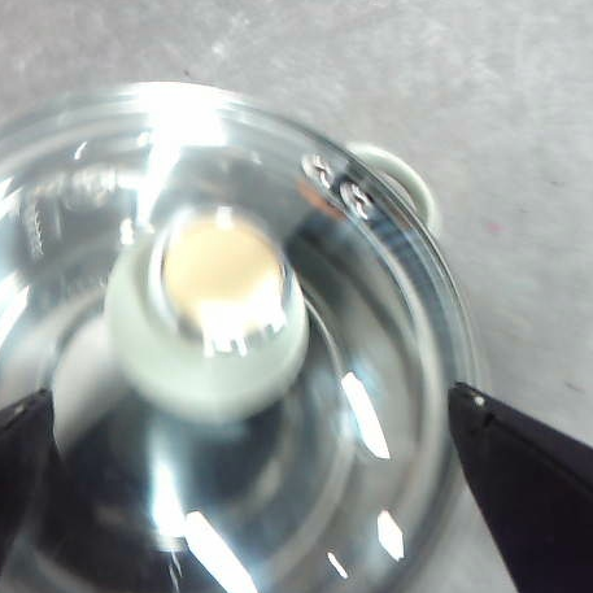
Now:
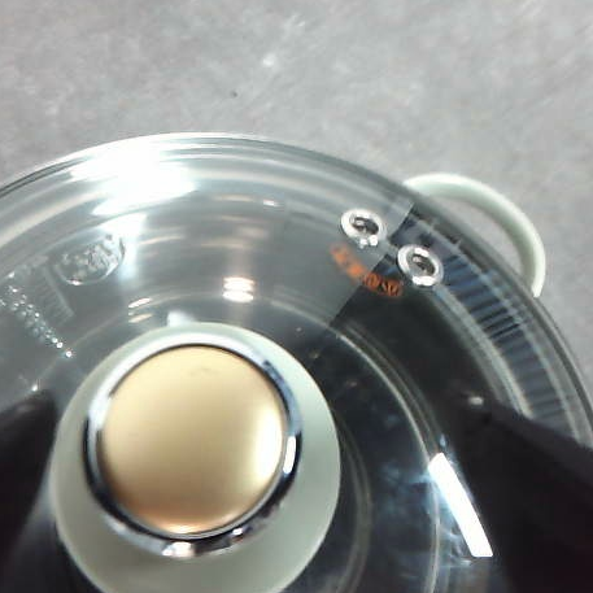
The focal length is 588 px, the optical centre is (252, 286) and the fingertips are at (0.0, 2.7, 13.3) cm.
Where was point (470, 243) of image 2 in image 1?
[390, 195]
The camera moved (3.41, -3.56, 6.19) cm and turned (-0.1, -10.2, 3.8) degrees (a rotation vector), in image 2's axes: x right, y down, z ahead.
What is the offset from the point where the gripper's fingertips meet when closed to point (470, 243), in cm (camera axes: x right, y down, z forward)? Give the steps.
In image 1: (390, 195)
Lens distortion: small
Without the rotation = (390, 195) rotated by (0.1, 10.2, -3.8) degrees = (500, 175)
Parallax in y = 175 - 243 = -68 px
Pixels from centre = 175 - 286 = -111 px
Depth = (focal length · move down - pixels from centre · move ahead) / parallax = (588 · (-3.56) - (-111) · 6.19) / (-68) = (-2093.28 - (-687.09)) / (-68) = -1406.19 / (-68) = 20.7 cm
Right of the camera = (x - centre x) · depth / focal length = (470 - 252) · 20.7 / 588 = 7.7 cm
Down from the camera = (y - centre y) · depth / focal length = (243 - 286) · 20.7 / 588 = -1.5 cm
Offset = (right, down, depth) - fingertips = (7.7, -1.5, 20.7) - (0.0, 2.7, 13.3) = (7.7, -4.2, 7.4) cm
Would the fingertips close on that exact spot? no
